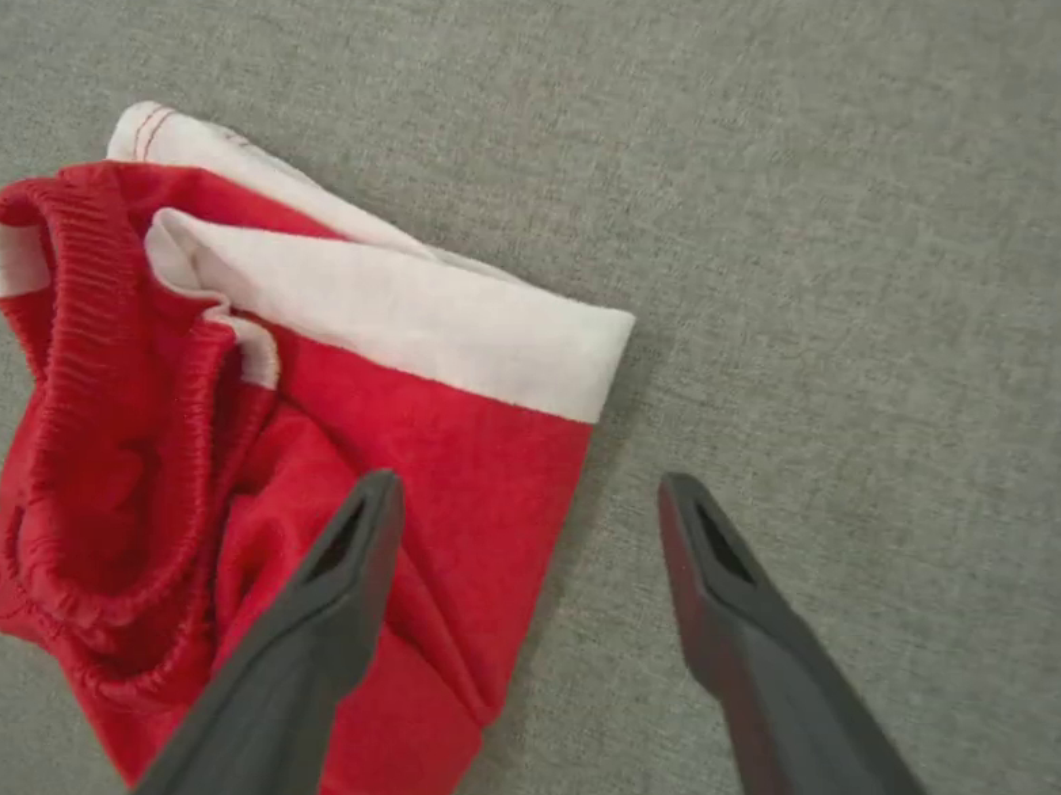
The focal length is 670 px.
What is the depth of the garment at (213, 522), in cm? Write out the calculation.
Actual size ≈ 15.1 cm
Edges: (109, 751), (357, 209)
Size in the image = √((357 - 109)² + (751 - 209)²) = 596 px
Depth = focal length × actual size / size in the image = 670 × 15.1 / 596 = 17.0 cm
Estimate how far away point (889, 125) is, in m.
0.17
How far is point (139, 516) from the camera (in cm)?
15.4
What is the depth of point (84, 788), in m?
0.21
